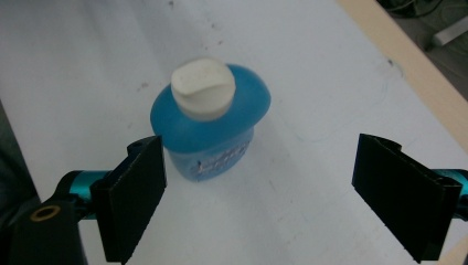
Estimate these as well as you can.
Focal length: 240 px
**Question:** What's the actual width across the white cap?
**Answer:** 3.1 cm

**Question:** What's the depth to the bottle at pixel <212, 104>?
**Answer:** 11.7 cm

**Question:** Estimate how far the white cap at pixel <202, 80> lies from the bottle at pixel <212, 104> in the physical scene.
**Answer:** 1.2 cm

